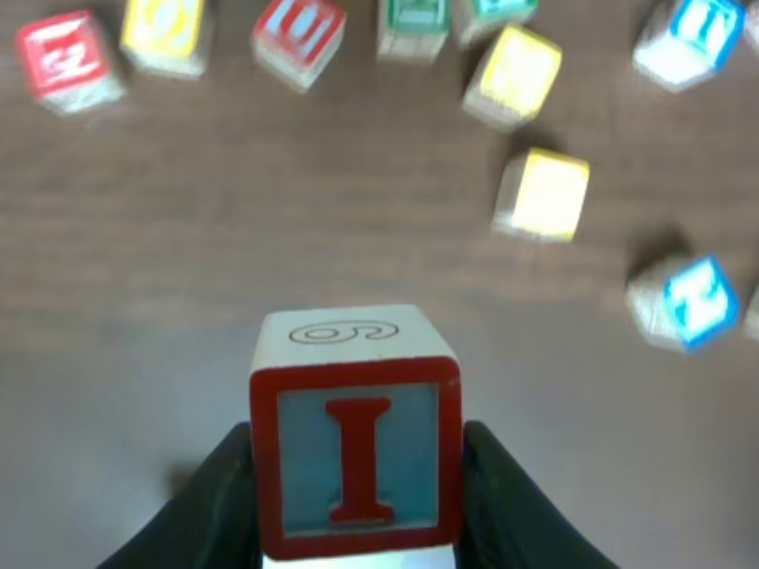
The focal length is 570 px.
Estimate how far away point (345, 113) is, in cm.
27.4
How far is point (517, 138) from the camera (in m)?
0.282
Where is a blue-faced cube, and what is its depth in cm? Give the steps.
Location: (690, 37)
Edges: (654, 14), (725, 61)
Size in the image = √((725 − 654)² + (61 − 14)²) = 85 px
Real size ≈ 4.0 cm
Depth = focal length × real size / size in the image = 570 × 4.0 / 85 = 26.8 cm
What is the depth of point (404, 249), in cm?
27.7
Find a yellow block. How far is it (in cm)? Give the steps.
Location: (164, 13)
Edges: (127, 12), (201, 24)
Size in the image = √((201 − 127)² + (24 − 12)²) = 75 px
Real size ≈ 3.1 cm
Depth = focal length × real size / size in the image = 570 × 3.1 / 75 = 23.6 cm
